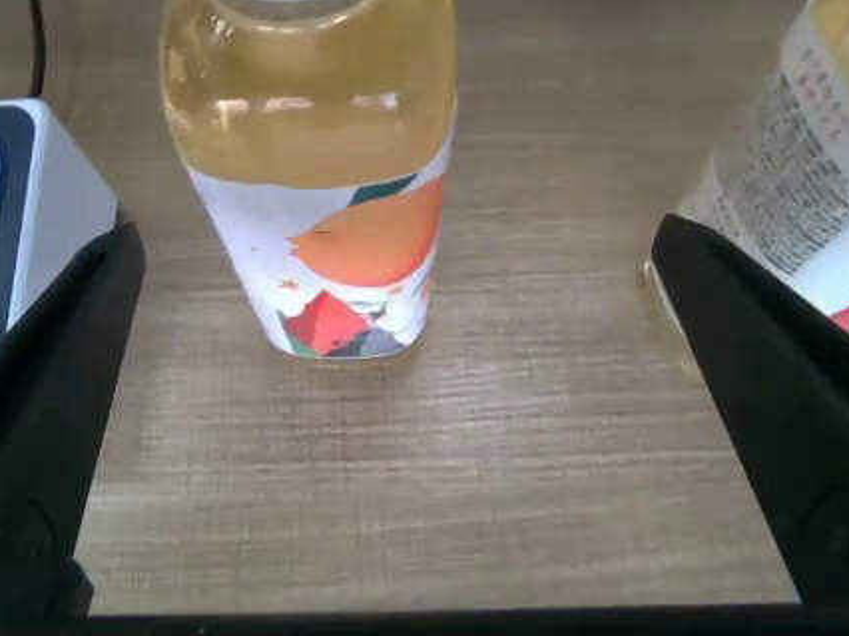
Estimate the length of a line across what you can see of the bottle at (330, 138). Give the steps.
Actual size ≈ 5.8 cm
Edges: (174, 138), (449, 138)
Size in pixels = 449 − 174 = 275 px
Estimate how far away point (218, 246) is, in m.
0.271
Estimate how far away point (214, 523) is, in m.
0.220
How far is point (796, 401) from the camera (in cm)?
8.3
